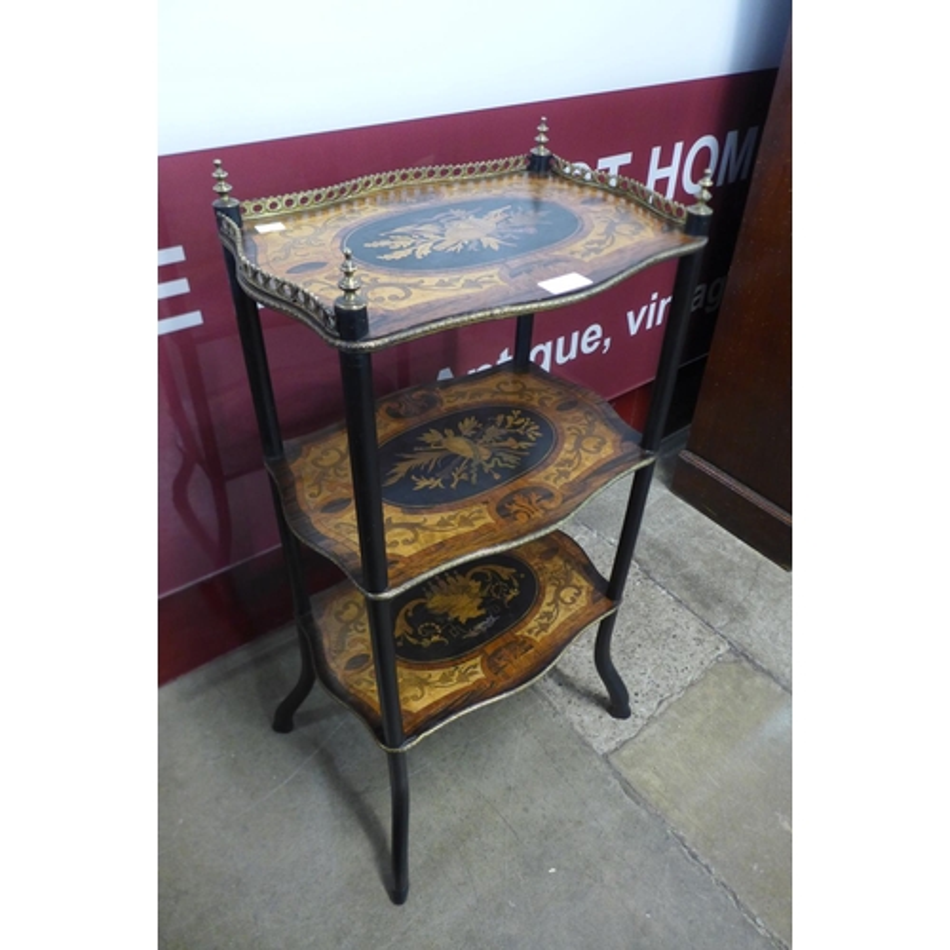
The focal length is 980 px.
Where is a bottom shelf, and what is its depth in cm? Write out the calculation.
Position in the image: (462, 631)
Endpoints: (325, 681), (603, 582)
Apparent size = √((603 − 325)² + (681 − 582)²) = 295 px
Physical size ≈ 33.0 cm
Distance = focal length × physical size ÷ apparent size = 980 × 33.0 ÷ 295 = 109.6 cm
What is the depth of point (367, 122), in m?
1.032
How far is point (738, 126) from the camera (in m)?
1.410
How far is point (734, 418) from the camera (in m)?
1.472
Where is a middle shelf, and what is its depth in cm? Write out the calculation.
Position in the image: (458, 472)
Endpoints: (287, 513), (629, 430)
Apparent size = √((629 − 287)² + (513 − 430)²) = 352 px
Physical size ≈ 36.0 cm
Distance = focal length × physical size ÷ apparent size = 980 × 36.0 ÷ 352 = 100.2 cm
